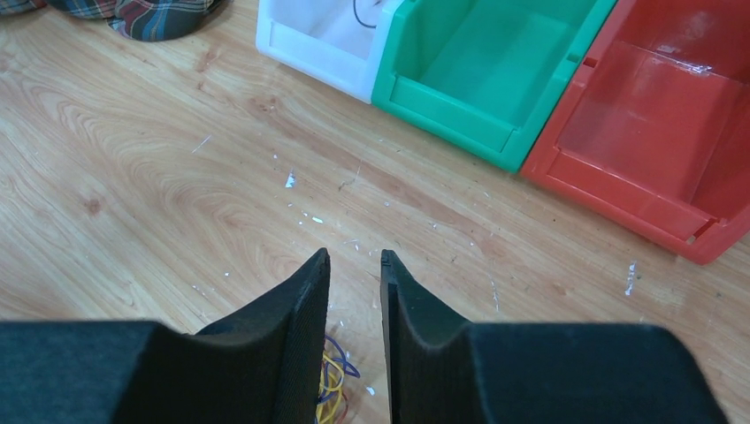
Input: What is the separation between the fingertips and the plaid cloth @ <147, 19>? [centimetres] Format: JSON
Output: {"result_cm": 38.2}
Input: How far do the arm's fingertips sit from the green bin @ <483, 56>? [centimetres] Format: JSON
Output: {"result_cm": 25.7}
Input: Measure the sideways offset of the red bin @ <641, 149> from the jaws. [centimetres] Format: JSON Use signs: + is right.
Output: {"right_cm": 20.6}
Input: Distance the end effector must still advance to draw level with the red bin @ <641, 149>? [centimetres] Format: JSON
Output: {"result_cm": 13.5}
